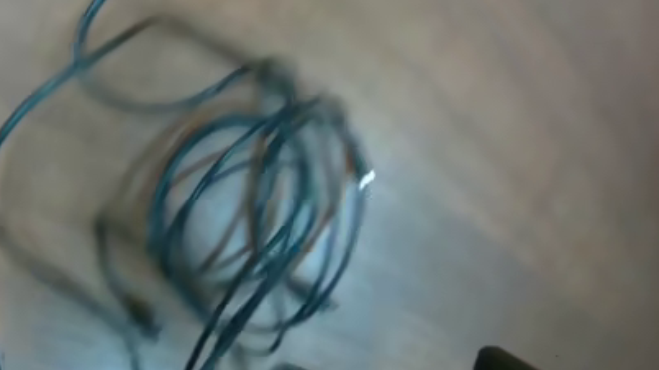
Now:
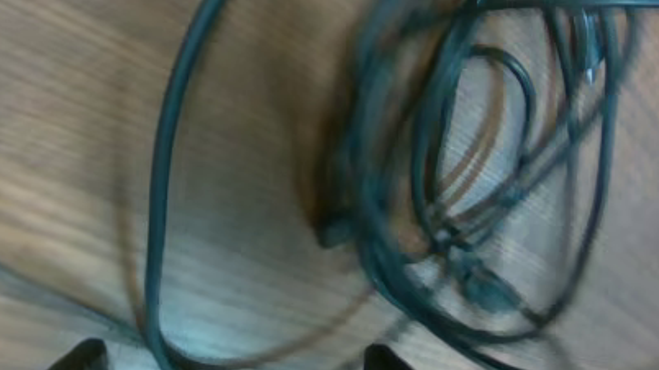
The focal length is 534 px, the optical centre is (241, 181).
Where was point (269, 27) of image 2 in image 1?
[168, 146]
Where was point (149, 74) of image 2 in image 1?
[104, 170]
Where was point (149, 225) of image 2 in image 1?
[101, 248]
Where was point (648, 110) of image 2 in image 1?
[416, 187]
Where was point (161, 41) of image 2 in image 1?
[111, 154]
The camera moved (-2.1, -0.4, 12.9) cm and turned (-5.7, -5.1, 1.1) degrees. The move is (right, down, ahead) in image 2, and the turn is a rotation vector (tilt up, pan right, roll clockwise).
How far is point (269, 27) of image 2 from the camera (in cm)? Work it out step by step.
In image 1: (168, 146)
Lens distortion: small
Without the rotation = (168, 146) rotated by (5.7, 5.1, -1.1) degrees = (214, 94)
Parallax in y = 94 - 27 = 67 px
Pixels from centre = 94 - 181 = -87 px
Depth = (focal length * move down - pixels from centre * move ahead) / parallax = (534 * (-0.4) - (-87) * 12.9) / 67 = (-213.6 - (-1122.3)) / 67 = 908.7 / 67 = 13.6 cm
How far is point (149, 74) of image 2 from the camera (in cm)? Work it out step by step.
In image 1: (104, 170)
Lens distortion: small
Without the rotation = (104, 170) rotated by (5.7, 5.1, -1.1) degrees = (152, 119)
Parallax in y = 119 - 74 = 45 px
Pixels from centre = 119 - 181 = -62 px
Depth = (focal length * move down - pixels from centre * move ahead) / parallax = (534 * (-0.4) - (-62) * 12.9) / 45 = (-213.6 - (-799.8)) / 45 = 586.2 / 45 = 13.0 cm
